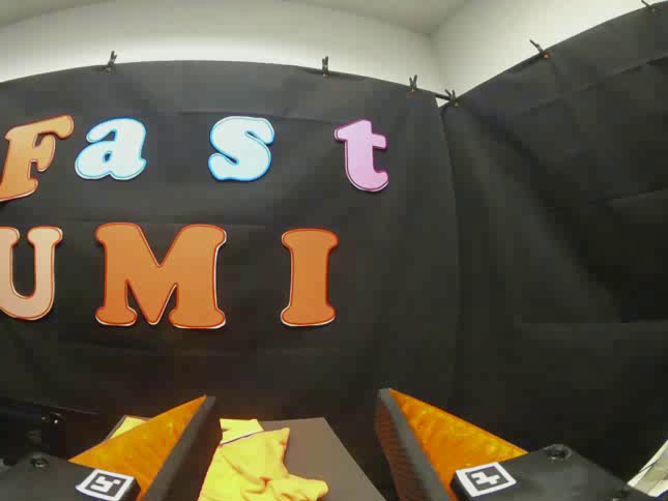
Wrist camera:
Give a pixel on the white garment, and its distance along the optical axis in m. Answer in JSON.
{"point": null, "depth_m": null}
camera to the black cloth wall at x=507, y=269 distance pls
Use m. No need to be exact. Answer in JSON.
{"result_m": 0.99}
